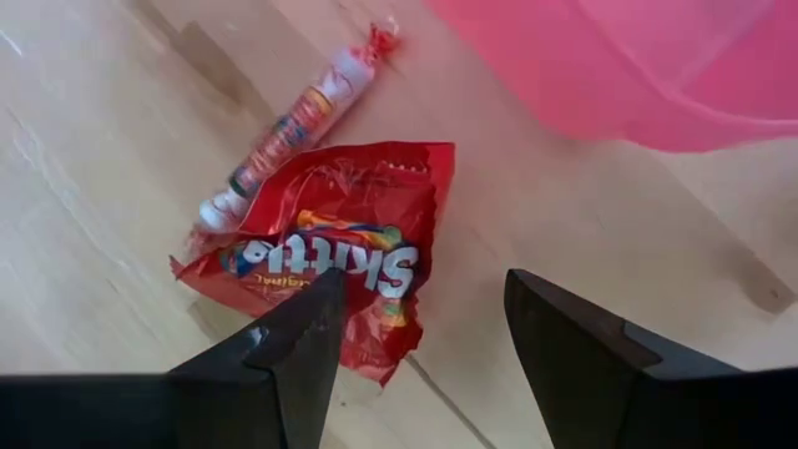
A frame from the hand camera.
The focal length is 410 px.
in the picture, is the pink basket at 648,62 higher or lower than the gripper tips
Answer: In the picture, the pink basket at 648,62 appears higher than the gripper tips.
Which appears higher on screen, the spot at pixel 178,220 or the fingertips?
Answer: In the photo, the spot at pixel 178,220 appears higher than the fingertips.
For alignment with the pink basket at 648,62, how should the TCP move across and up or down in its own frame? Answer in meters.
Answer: The in-plane displacement from the gripper axis to the pink basket at 648,62 amounts to 0.056 meters to the right and 0.058 meters up.
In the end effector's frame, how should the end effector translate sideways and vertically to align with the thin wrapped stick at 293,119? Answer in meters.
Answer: The in-plane displacement from the gripper axis to the thin wrapped stick at 293,119 amounts to 0.040 meters to the left and 0.043 meters up.
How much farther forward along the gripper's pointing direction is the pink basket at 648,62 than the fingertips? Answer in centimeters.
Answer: Projected onto the approach axis, the distance from the fingertips to the pink basket at 648,62 comes to 1.9 centimeters.
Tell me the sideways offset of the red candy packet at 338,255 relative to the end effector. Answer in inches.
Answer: The lateral move that lines the hand up with the red candy packet at 338,255 is 1.0 inches to the left.
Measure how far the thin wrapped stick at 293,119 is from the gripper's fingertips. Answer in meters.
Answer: The separation between the fingertips and the thin wrapped stick at 293,119 measures 0.062 meters.
